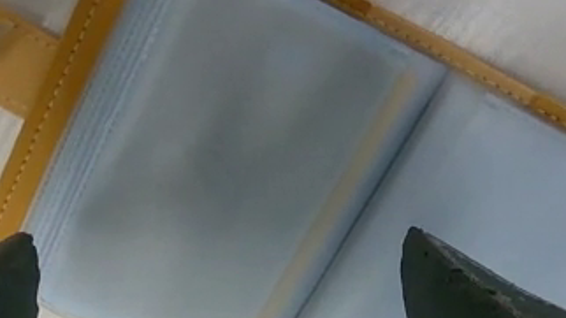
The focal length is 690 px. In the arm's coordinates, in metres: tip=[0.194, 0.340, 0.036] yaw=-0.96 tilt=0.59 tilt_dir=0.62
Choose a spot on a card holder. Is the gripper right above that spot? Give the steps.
Card holder: at (241, 134)
Spot straight below the gripper: (222, 223)
Offset right in the image ≈ 0.004 m
Offset up in the image ≈ 0.022 m
Image right, in the arm's axes = (cos(yaw), sin(yaw)) = (cos(-0.96), sin(-0.96)) = (0.574, -0.819)
Image up, in the arm's axes = (-sin(yaw), cos(yaw)) = (0.819, 0.574)
Move = offset right × image right + offset up × image up = 0.004 × (0.574, -0.819) + 0.022 × (0.819, 0.574) = (0.020, 0.009) m
Target = tip + move = (0.194, 0.340) + (0.020, 0.009) = (0.214, 0.349) m
Length of the move = √(0.020² + 0.009²) = 0.022 m
Lined up (within 0.02 m)? 0.022 ≥ 0.02, so no
